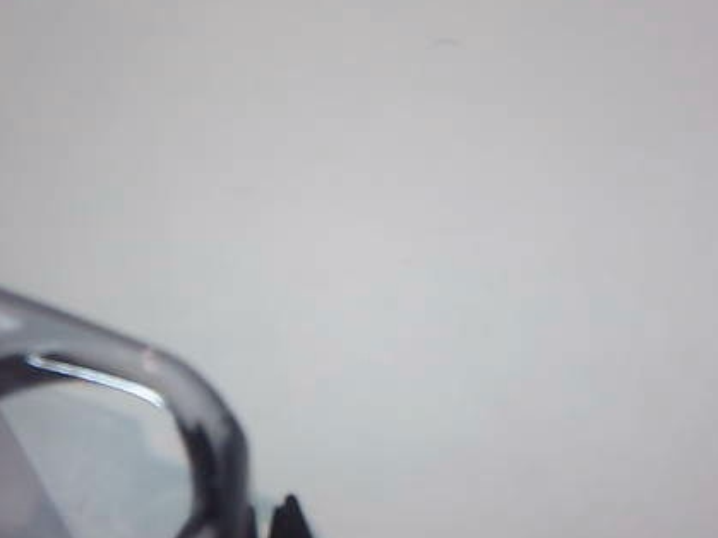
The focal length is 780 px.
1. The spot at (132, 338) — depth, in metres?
approximately 0.186 m
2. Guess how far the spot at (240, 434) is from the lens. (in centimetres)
approximately 17.0 cm
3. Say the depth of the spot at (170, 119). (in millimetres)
approximately 228 mm
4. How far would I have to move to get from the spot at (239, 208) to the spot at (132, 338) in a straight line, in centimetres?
approximately 4.5 cm
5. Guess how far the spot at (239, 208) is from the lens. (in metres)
approximately 0.207 m
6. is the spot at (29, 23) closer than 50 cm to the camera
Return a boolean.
true
